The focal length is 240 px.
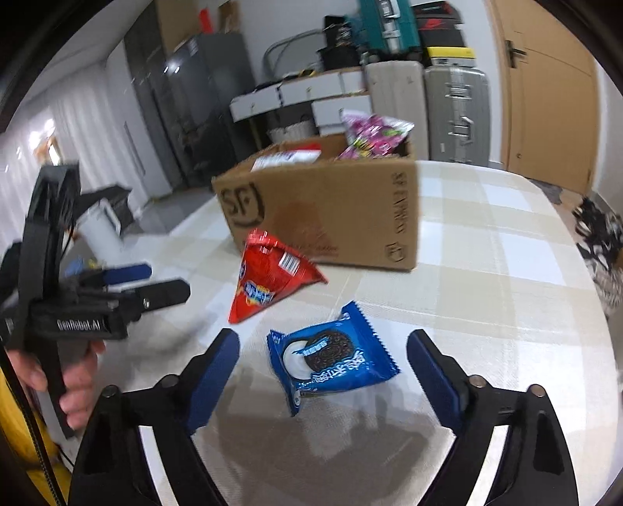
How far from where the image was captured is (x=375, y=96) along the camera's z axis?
1000 millimetres

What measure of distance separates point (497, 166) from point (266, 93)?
1.674 m

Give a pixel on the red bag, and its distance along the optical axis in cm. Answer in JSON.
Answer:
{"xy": [269, 280], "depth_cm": 19.9}

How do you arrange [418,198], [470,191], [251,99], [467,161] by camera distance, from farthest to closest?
[251,99] > [467,161] > [470,191] > [418,198]

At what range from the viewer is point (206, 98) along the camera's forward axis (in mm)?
1281

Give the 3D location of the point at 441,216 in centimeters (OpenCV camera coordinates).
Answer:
(15.3, -6.8, 27.6)

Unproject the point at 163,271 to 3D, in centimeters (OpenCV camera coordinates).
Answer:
(-25.5, 0.2, 32.2)

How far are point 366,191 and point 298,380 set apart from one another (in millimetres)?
138

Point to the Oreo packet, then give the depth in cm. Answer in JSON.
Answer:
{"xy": [331, 358], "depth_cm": 14.9}

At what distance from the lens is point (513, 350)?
0.443 feet

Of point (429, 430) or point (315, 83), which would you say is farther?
point (315, 83)

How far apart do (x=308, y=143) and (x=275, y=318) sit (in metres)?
0.234

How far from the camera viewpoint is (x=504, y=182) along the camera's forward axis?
322 millimetres

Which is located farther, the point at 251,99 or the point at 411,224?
the point at 251,99

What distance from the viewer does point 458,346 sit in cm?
15.4

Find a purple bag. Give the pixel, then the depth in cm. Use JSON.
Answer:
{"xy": [374, 134], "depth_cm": 23.9}

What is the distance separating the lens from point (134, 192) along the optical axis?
229.8 centimetres

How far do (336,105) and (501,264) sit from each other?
4.277 feet

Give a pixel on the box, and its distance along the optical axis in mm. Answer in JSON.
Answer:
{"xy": [331, 210], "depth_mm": 188}

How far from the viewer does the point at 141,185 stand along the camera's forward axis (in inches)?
92.79

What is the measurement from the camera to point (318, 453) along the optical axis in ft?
0.397
